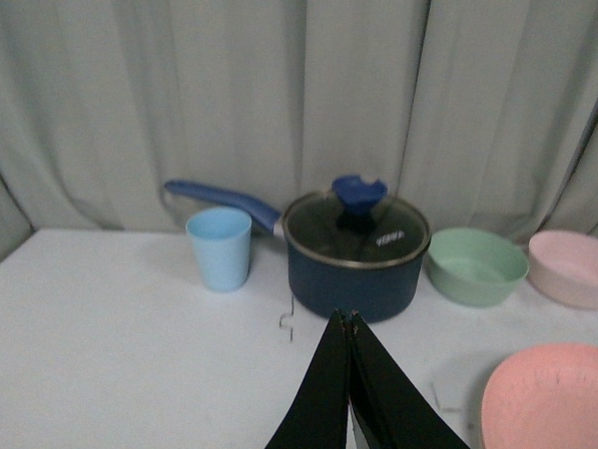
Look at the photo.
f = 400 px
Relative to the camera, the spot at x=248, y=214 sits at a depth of 0.499 meters.
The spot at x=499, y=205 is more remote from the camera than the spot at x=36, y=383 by 0.167 meters.
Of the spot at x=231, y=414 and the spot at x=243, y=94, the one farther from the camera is the spot at x=243, y=94.
